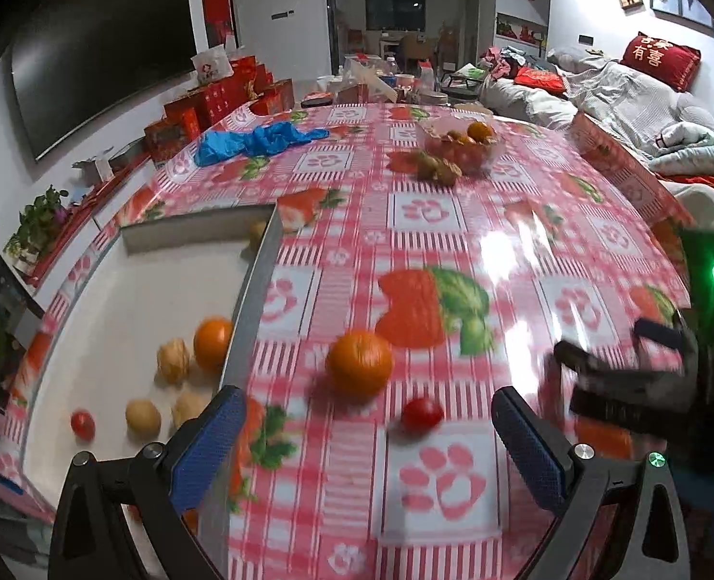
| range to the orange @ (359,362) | 15.2 centimetres |
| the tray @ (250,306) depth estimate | 19.1 centimetres |
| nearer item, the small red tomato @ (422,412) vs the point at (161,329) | the small red tomato @ (422,412) |
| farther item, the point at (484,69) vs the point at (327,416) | the point at (484,69) |
